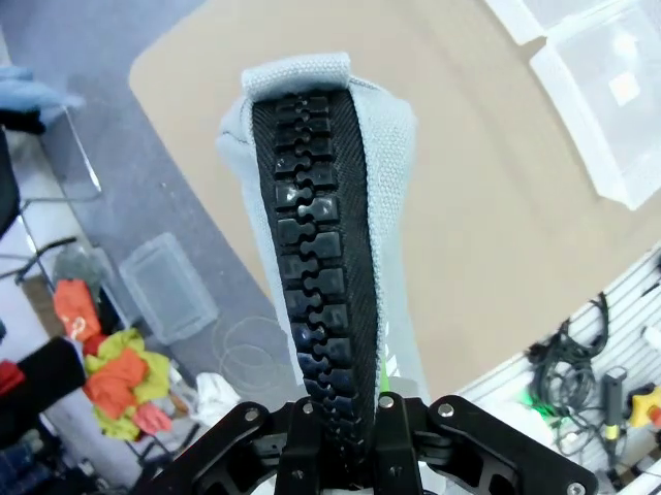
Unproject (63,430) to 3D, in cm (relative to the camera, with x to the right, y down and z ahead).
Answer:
(-162.6, 106.6, 166.0)

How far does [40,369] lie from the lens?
3.124 feet

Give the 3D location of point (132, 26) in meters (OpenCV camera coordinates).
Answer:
(-0.832, -0.946, 1.195)

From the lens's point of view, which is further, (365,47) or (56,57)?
(56,57)

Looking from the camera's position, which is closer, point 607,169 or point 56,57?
point 607,169

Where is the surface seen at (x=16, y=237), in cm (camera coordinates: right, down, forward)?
(-158.4, -8.1, 139.2)

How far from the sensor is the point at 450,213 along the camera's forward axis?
413 millimetres

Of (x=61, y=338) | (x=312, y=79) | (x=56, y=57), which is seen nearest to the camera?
(x=312, y=79)

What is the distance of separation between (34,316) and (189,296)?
2.705 feet

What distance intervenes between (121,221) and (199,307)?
0.49 meters

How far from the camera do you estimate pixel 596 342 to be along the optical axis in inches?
22.58

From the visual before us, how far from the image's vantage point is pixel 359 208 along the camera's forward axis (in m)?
0.08

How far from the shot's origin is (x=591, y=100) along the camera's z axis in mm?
368

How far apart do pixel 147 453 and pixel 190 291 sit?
0.95m

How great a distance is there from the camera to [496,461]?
0.261ft

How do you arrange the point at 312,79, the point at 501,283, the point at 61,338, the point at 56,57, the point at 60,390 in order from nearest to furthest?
the point at 312,79
the point at 501,283
the point at 60,390
the point at 61,338
the point at 56,57

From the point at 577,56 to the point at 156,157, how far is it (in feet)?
4.53

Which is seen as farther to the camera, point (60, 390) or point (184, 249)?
point (184, 249)

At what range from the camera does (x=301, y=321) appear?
84 millimetres

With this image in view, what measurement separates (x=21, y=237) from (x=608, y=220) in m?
2.15

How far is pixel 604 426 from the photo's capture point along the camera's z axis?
58.6 cm

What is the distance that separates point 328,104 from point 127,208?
1.53 metres

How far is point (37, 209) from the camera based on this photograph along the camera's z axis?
1377mm
